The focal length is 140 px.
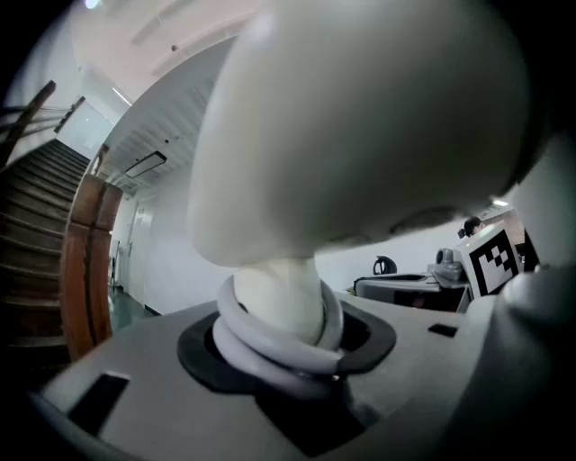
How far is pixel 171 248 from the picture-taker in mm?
1640

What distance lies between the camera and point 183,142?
148.3cm

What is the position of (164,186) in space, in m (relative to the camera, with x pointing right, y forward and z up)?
(-2.361, 2.012, 0.811)

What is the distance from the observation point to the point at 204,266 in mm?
1486

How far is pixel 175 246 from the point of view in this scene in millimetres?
1635

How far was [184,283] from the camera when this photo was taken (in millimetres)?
1477

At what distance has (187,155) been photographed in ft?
5.763

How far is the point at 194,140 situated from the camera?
1.483 m

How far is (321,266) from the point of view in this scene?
4.066 ft

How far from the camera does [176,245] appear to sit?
1.632 metres

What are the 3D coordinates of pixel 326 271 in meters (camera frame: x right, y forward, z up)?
(0.368, 1.221, -0.402)
